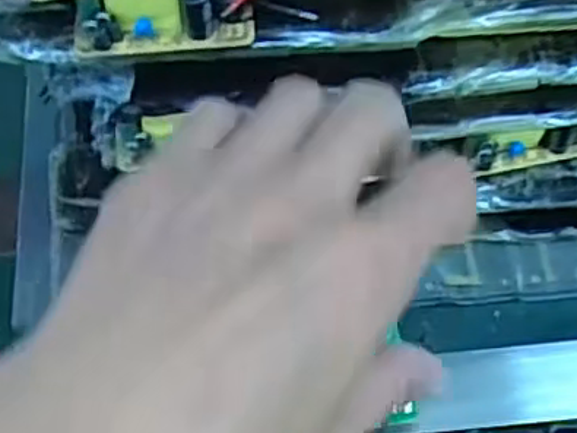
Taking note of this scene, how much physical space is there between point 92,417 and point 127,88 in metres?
0.17

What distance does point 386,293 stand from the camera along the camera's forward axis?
0.20 metres

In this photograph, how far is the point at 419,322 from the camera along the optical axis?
385 mm

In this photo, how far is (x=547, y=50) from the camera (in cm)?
33.7

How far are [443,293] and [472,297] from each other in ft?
0.04

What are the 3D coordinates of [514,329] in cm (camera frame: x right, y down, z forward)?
(10.3, 5.3, 38.9)

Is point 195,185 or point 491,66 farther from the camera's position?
point 491,66

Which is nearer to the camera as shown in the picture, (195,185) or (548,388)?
(195,185)

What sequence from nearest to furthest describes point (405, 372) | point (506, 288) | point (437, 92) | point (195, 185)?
point (195, 185) → point (405, 372) → point (437, 92) → point (506, 288)

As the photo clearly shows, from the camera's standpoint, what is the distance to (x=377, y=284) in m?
0.20

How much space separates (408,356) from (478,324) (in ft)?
0.48

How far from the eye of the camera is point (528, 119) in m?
0.35

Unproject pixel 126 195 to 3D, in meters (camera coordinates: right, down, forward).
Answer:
(-0.042, -0.005, 0.216)

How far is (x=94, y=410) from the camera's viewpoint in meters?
0.17

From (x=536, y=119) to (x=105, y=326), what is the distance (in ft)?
0.75

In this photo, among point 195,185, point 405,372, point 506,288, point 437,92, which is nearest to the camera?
point 195,185

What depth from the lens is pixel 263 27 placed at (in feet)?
0.99

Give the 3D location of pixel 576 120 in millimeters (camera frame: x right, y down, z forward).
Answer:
(116, -38, 354)

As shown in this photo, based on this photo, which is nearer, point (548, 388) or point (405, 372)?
point (405, 372)

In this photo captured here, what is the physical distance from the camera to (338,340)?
189mm

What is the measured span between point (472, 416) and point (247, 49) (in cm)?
16.5

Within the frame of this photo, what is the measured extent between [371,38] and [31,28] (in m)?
0.12

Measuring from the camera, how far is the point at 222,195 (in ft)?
0.69
